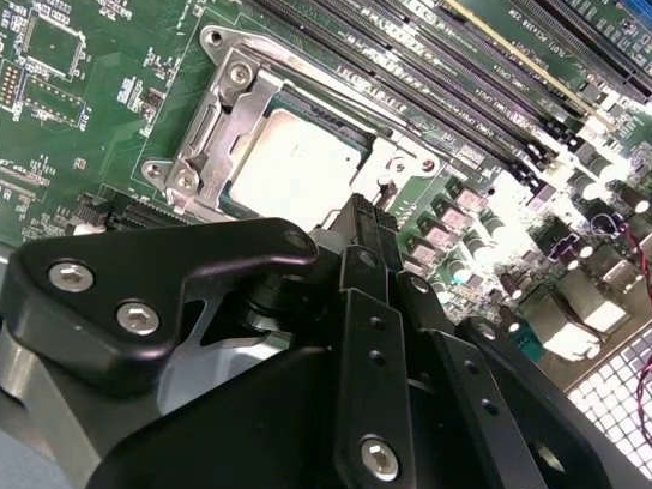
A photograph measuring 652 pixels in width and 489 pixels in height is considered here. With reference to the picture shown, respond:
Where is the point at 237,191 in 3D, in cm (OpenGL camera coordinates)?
(-3.4, 2.1, -18.5)

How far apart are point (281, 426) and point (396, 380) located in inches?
0.84

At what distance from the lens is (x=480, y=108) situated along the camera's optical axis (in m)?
0.181

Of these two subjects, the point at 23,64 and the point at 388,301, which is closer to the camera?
the point at 388,301

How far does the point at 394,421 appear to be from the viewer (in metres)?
0.071

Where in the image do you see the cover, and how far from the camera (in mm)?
(215,125), 172 mm

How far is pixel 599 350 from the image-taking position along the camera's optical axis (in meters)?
0.219

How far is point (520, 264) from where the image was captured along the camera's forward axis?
0.745ft

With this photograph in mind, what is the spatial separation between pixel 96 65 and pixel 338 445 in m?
0.156

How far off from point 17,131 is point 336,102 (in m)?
0.118

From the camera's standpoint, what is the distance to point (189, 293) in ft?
0.277

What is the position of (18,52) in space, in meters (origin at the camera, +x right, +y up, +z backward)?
(-0.103, 0.065, -0.159)

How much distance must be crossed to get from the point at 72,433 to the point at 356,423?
1.53 inches

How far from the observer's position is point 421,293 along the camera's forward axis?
11.9cm

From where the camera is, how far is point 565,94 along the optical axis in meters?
0.153

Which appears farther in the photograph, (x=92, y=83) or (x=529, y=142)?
(x=529, y=142)

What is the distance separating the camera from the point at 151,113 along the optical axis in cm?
17.4

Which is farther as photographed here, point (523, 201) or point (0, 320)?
point (523, 201)
